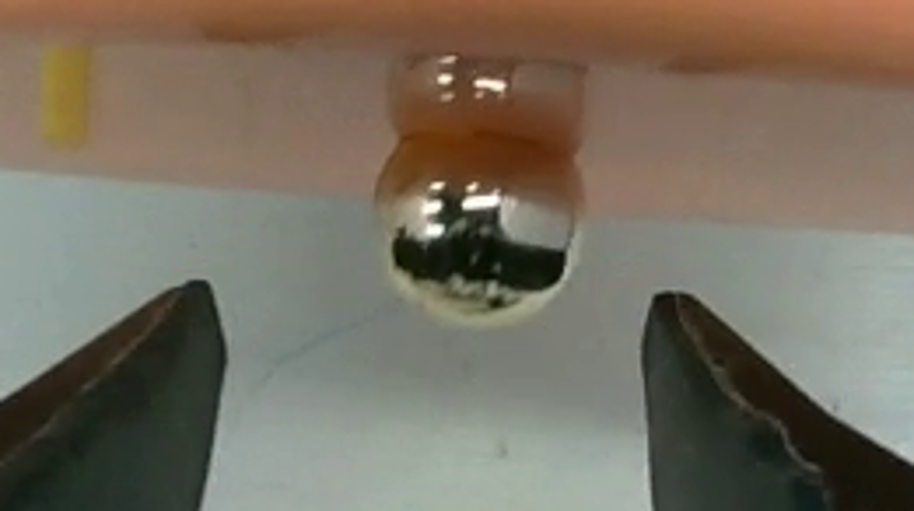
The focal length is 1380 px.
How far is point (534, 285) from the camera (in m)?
0.144
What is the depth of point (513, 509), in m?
0.339
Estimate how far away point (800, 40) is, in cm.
10.8
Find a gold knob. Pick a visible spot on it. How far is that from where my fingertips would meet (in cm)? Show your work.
Where the fingertips would meet: pixel (429, 327), depth ≈ 14.9 cm
Gold knob: pixel (478, 232), depth ≈ 14.1 cm
Ahead = object depth - fingertip depth = 14.1 - 14.9 = -0.8 cm
Right of the fingertips ≈ 0.5 cm
Down from the fingertips ≈ -1.1 cm
Distance = √(ahead² + right² + down²) = √((-0.8)² + 0.5² + (-1.1)²) = 1.4 cm
